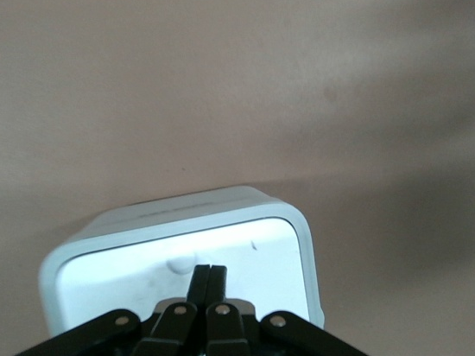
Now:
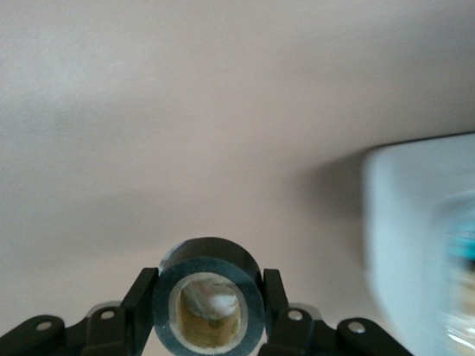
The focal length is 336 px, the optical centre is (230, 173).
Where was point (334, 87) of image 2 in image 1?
[55, 161]
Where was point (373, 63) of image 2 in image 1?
[87, 140]
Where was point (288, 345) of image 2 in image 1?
on the gripper
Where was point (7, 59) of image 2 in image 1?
out of view
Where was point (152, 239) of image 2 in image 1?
out of view
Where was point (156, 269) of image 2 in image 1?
on the gripper
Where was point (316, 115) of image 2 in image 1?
[42, 185]
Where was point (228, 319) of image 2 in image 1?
out of view
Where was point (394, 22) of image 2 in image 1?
[98, 107]
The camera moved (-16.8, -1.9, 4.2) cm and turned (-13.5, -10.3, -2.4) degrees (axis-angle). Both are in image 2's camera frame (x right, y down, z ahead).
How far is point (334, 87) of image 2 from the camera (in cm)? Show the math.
Match in image 1: (55, 161)
Lens distortion: small
With the camera's turn undone = (55, 161) rotated by (13.5, 10.3, 2.4) degrees = (123, 77)
Parallax in x = 123 - 334 = -211 px
Pixels from centre = 123 - 230 = -107 px
Depth = (focal length · move right - pixels from centre · move ahead) / parallax = (336 · (-16.8) - (-107) · 4.2) / (-211) = (-5644.8 - (-449.4)) / (-211) = -5195.4 / (-211) = 24.6 cm
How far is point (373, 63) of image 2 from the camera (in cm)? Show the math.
Match in image 1: (87, 140)
Lens distortion: small
With the camera's turn undone = (87, 140) rotated by (13.5, 10.3, 2.4) degrees = (152, 56)
Parallax in x = 152 - 373 = -221 px
Pixels from centre = 152 - 230 = -78 px
Depth = (focal length · move right - pixels from centre · move ahead) / parallax = (336 · (-16.8) - (-78) · 4.2) / (-221) = (-5644.8 - (-327.6)) / (-221) = -5317.2 / (-221) = 24.1 cm
